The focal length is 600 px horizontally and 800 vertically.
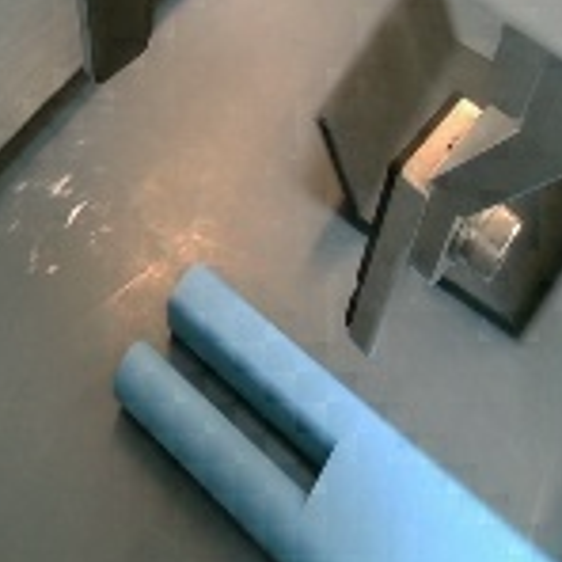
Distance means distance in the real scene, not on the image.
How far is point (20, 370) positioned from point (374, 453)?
13.6 cm

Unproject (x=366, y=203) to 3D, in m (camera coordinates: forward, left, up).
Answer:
(0.279, -0.038, 0.027)

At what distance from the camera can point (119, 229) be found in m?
0.26

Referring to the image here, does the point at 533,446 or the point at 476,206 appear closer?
the point at 476,206

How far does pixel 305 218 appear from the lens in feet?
0.92

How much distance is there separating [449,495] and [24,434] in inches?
6.02

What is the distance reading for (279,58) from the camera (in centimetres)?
33.0

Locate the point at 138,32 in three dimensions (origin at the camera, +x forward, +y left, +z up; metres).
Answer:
(0.155, 0.038, 0.050)

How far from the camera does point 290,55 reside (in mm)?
332

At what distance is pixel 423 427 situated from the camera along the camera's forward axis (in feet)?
0.79

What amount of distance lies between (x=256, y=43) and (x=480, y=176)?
253 mm

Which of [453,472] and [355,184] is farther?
[355,184]

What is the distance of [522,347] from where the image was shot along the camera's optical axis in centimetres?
26.5

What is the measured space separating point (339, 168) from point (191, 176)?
7.0 centimetres

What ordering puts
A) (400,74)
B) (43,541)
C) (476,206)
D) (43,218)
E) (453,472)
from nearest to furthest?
(476,206), (43,541), (453,472), (43,218), (400,74)

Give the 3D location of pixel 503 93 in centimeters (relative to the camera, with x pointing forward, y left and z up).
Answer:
(9.6, -3.3, 2.1)

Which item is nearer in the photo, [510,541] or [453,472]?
[510,541]

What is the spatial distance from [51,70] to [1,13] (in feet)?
0.10

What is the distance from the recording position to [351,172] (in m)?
0.27

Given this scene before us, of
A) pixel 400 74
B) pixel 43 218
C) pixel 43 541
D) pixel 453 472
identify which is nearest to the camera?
pixel 43 541

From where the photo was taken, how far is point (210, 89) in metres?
0.31

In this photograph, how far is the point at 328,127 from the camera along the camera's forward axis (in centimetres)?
25.9

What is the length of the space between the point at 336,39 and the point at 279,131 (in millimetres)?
68
